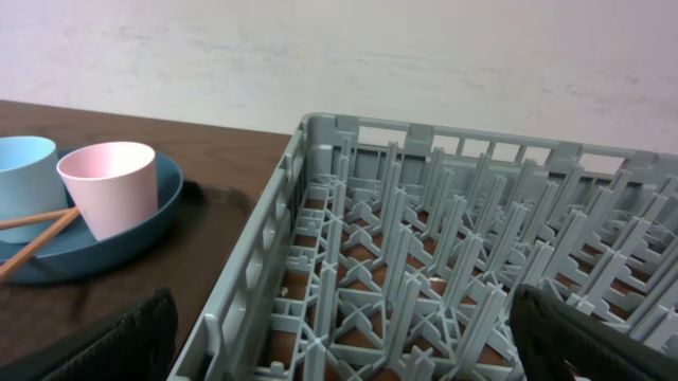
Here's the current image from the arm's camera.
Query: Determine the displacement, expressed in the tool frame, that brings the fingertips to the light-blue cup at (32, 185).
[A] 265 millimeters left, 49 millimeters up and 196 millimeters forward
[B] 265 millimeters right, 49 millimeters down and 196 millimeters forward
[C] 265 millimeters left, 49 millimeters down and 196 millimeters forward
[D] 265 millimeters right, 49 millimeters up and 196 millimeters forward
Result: [C]
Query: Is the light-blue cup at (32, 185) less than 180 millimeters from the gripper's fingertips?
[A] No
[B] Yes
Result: [A]
